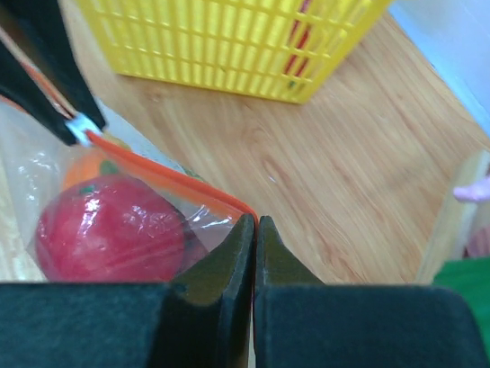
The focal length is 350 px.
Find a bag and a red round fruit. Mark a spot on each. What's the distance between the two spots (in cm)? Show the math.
Bag: at (110, 211), depth ≈ 18.7 cm
Red round fruit: at (108, 229), depth ≈ 18.6 cm
Gap across the image ≈ 1.0 cm
Depth gap = 18.7 - 18.6 = 0.1 cm
Straight-line distance = sqrt(gap across the image^2 + depth gap^2) = sqrt(1.0^2 + 0.1^2) = 1.0 cm
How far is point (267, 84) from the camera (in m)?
0.43
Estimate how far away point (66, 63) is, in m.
0.14
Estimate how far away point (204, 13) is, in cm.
32.2
